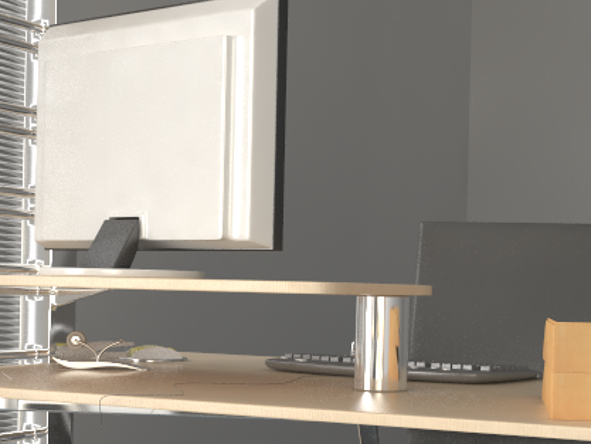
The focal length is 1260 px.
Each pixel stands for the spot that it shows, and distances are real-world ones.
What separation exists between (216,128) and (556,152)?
14.9ft

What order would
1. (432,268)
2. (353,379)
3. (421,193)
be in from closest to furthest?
(353,379), (432,268), (421,193)

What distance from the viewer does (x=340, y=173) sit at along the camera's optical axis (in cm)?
520

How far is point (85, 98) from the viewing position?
203cm

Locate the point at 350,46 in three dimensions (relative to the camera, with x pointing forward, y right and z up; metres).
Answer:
(5.28, 0.23, 0.73)

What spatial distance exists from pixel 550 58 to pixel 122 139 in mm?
4559

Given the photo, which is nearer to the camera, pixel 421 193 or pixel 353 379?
pixel 353 379

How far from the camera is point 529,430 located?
1414mm

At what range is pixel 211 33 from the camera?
1871 millimetres

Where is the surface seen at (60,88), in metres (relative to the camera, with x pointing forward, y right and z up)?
(2.07, -0.37, 0.21)

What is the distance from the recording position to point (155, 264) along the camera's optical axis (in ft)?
13.5

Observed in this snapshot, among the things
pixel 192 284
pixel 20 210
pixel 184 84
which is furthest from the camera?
pixel 20 210

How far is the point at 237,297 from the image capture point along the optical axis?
14.8 feet

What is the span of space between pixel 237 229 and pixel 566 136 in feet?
15.0

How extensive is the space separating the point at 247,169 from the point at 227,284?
237mm

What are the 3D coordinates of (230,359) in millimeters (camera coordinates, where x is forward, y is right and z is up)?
(2548, -130, -277)

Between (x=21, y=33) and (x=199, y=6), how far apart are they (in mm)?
1888

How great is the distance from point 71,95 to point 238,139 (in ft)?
1.21

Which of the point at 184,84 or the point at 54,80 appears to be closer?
the point at 184,84

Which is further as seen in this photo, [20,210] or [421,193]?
[421,193]

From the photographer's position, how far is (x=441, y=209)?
6.10 metres

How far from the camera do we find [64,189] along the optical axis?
2056 millimetres

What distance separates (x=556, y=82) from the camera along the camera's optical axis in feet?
20.3
